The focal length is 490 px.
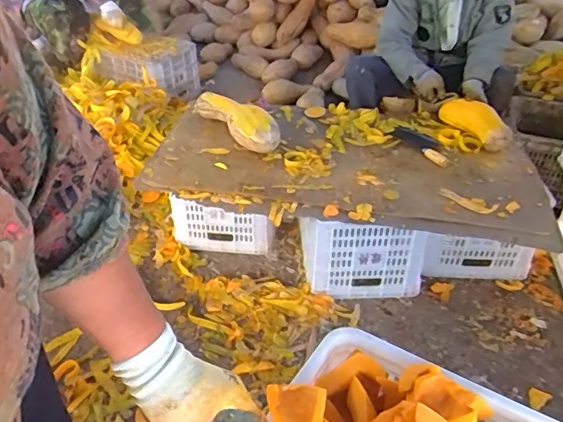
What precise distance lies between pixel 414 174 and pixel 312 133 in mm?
410

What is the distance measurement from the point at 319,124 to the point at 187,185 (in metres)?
0.584

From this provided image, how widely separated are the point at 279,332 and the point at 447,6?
130.1cm

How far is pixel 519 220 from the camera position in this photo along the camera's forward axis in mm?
1339

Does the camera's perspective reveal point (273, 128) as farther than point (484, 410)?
Yes

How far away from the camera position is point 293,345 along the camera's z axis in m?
1.394

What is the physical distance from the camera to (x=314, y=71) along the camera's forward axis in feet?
9.213

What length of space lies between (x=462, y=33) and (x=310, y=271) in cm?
106.2

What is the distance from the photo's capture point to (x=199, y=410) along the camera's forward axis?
39.2 cm

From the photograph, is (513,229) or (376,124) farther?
(376,124)

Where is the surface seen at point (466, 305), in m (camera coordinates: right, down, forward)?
(0.538, 0.278, 1.489)

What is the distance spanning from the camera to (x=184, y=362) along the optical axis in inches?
16.24

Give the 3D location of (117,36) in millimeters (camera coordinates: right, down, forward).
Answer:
(-837, -892, 2474)

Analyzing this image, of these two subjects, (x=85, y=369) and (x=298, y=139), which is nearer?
(x=85, y=369)

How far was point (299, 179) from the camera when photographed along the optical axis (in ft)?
4.979

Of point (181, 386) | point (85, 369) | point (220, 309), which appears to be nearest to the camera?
point (181, 386)

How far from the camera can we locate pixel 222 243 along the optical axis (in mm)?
1703

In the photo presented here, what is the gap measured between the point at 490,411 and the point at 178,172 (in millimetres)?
1148

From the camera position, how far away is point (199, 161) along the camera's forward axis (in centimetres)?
161.3

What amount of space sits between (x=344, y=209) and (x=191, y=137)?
64.2 cm

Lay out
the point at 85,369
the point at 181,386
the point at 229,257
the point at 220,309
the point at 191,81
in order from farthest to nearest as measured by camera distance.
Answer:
the point at 191,81 > the point at 229,257 > the point at 220,309 > the point at 85,369 > the point at 181,386

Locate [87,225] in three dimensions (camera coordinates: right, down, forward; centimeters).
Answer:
(-14.6, 1.1, 36.2)

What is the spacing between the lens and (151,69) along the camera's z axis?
243.3 cm
